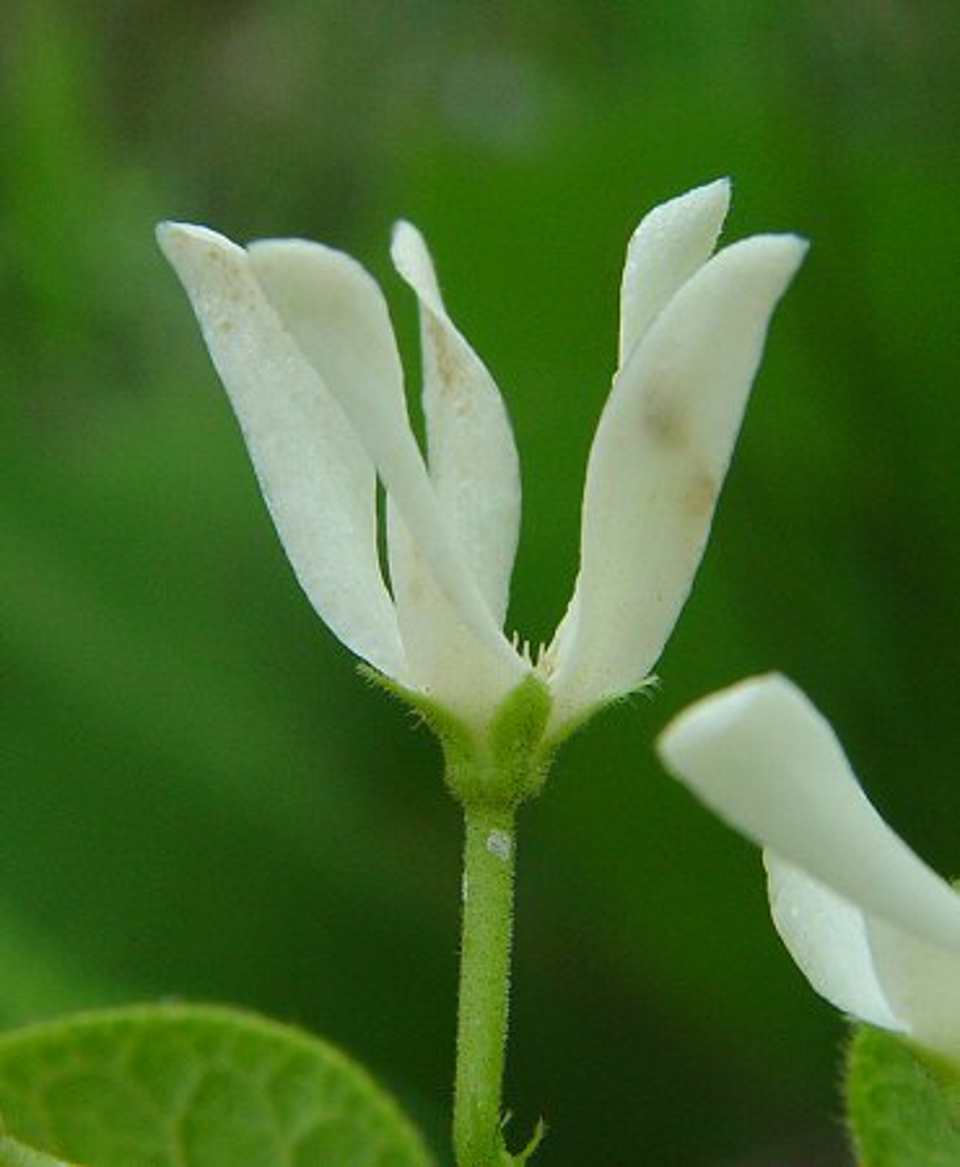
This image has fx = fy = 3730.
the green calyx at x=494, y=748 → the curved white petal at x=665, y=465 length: 0.4 inches
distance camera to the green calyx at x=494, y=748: 3.3 inches
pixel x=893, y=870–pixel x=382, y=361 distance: 0.6 inches
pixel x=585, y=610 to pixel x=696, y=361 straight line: 0.3 inches
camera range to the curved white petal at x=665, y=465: 3.0 inches
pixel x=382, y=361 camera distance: 3.0 inches
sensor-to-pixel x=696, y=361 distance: 3.0 inches
